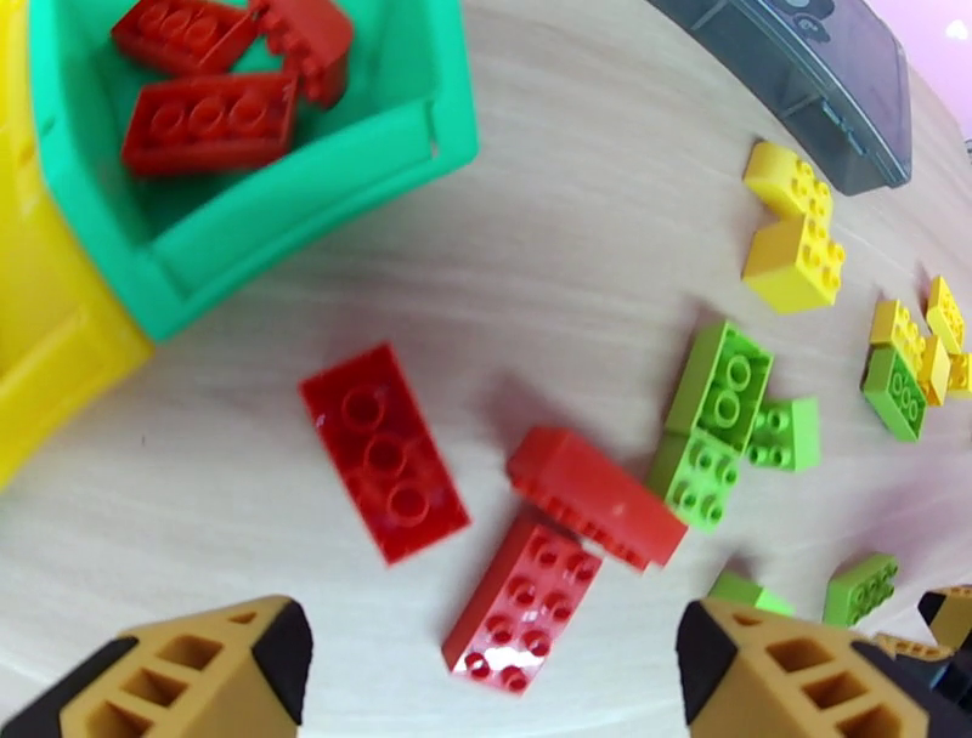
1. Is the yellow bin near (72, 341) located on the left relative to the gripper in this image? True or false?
True.
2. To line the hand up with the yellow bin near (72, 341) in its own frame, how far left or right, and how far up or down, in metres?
0.123 left, 0.044 up
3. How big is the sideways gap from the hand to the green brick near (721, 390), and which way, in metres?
0.090 right
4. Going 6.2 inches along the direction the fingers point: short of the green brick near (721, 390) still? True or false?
False.
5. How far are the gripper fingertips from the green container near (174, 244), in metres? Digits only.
0.124
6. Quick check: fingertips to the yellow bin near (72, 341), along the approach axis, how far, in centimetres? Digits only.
4.3
